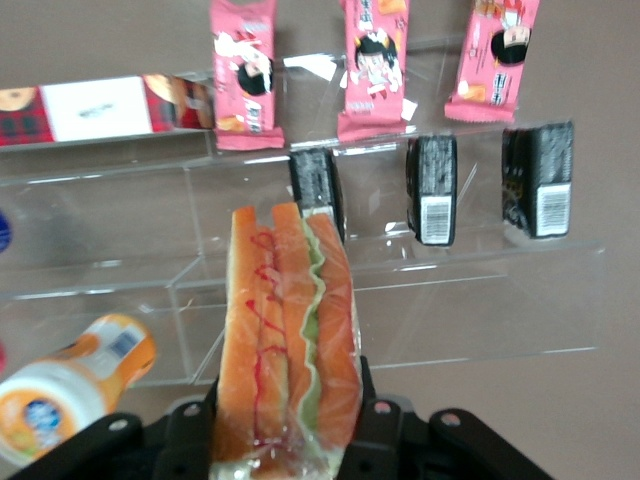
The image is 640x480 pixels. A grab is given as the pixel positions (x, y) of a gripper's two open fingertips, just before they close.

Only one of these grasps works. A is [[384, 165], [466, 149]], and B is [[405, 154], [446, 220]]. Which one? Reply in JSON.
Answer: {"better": "A", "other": "too_narrow"}

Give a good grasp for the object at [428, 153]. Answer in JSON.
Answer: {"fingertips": [[391, 190], [460, 187]]}

